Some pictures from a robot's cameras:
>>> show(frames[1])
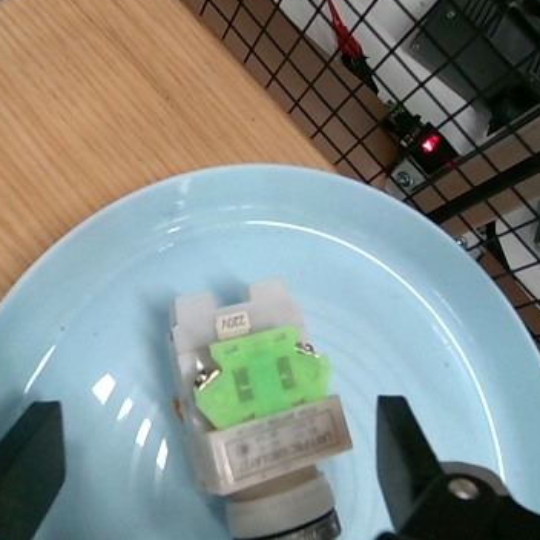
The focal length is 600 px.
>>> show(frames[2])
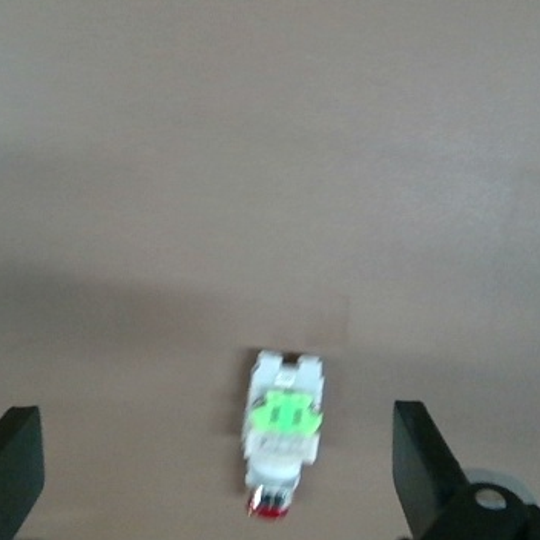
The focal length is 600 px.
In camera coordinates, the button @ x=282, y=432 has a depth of 307 millimetres.
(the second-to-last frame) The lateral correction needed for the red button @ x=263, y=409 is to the right.
